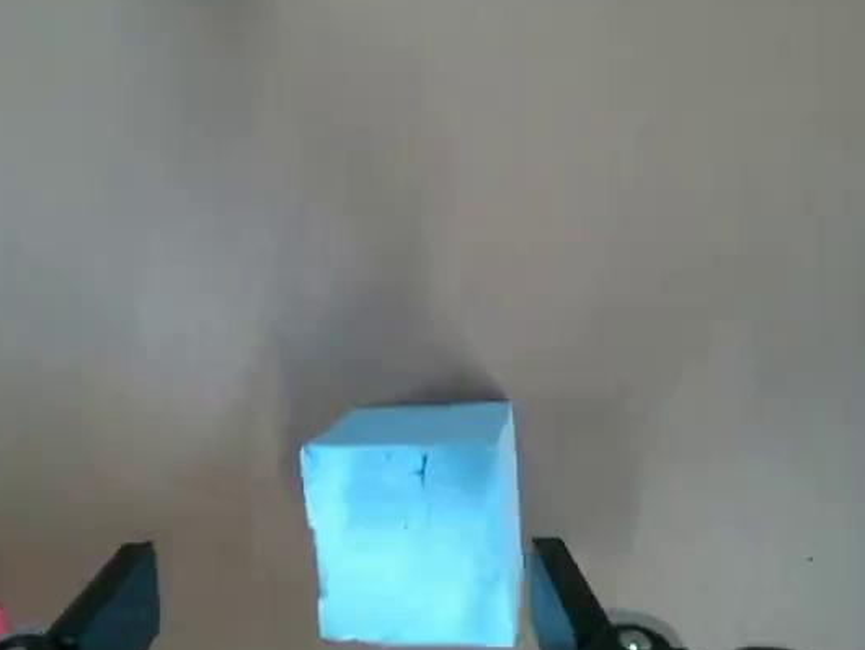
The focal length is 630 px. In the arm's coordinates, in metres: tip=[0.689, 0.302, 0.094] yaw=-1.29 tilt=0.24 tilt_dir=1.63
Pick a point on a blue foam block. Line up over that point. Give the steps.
Blue foam block: at (415, 525)
Going straight down, the gripper lands at: (378, 503)
Error right in the picture ≈ 0.011 m
Error up in the picture ≈ -0.006 m
Picture right, in the arm's axes = (cos(yaw), sin(yaw)) = (cos(-1.29), sin(-1.29)) = (0.277, -0.961)
Picture up, in the arm's axes = (-sin(yaw), cos(yaw)) = (0.961, 0.277)
Move = error right × picture right + error up × picture up = 0.011 × (0.277, -0.961) + (-0.006) × (0.961, 0.277) = (-0.003, -0.012) m
Goal = tip + move = (0.689, 0.302) + (-0.003, -0.012) = (0.686, 0.290) m
Distance to move = √((-0.003)² + (-0.012)²) = 0.012 m
Lined up before the move (within 0.02 m)? 0.012 < 0.02, so yes
